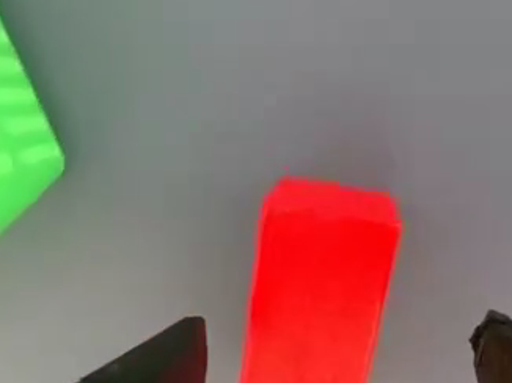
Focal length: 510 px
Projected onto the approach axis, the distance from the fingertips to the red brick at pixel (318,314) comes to 1 cm.
